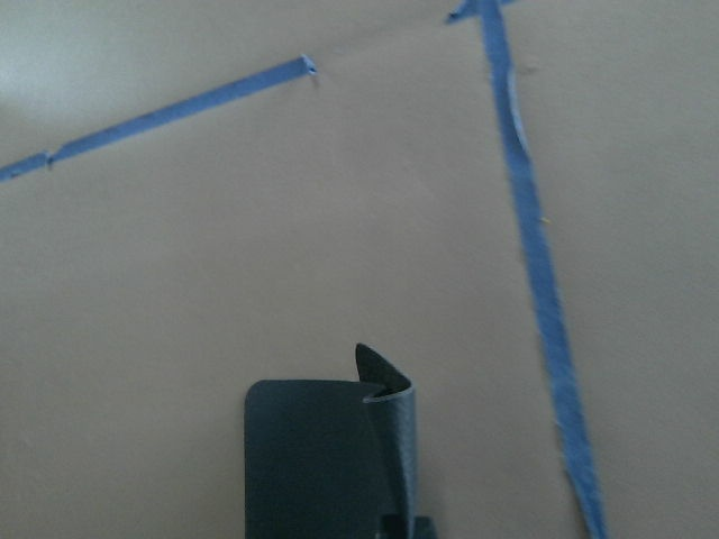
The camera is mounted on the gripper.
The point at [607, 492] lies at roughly 7.2 inches from the camera.
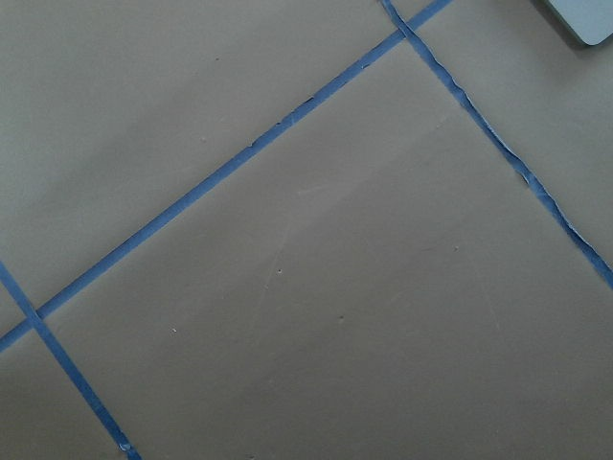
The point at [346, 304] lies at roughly 14.5 inches from the camera.
